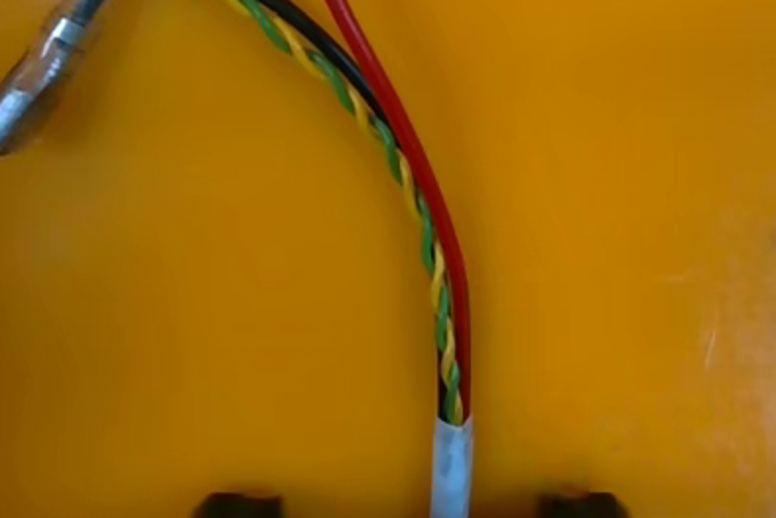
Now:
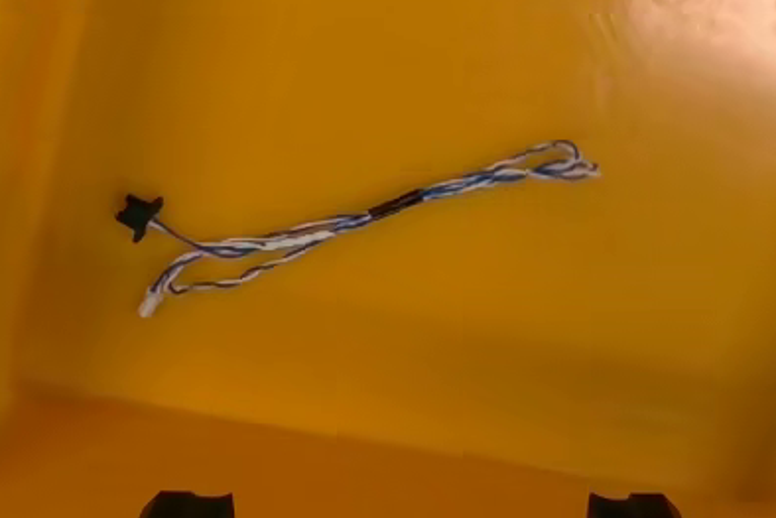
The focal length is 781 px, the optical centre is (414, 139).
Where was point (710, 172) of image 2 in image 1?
out of view
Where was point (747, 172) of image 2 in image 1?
out of view
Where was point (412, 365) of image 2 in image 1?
out of view
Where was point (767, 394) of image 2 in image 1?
out of view
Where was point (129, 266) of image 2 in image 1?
out of view
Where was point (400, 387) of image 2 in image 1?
out of view
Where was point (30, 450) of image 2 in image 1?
out of view
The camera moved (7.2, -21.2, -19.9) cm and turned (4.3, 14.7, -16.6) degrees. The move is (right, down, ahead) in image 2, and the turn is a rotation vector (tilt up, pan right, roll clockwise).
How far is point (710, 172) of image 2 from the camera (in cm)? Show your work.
In image 1: out of view, so can't triangulate
Depth ≈ 27.6 cm
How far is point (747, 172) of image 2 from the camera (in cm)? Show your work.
In image 1: out of view, so can't triangulate
Depth ≈ 27.9 cm
